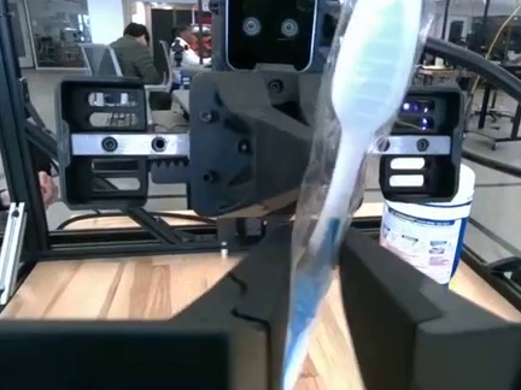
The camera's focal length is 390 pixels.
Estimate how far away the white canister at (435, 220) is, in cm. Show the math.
Actual size ≈ 10.0 cm
Opposite edges: (383, 209), (464, 227)
Size in the image = √((464 − 383)² + (227 − 209)²) = 83 px
Distance from the camera = focal length × actual size ÷ size in the image = 390 × 10.0 ÷ 83 = 47.0 cm
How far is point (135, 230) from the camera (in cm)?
71.9
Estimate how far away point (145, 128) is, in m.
0.175
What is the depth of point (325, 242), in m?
0.095
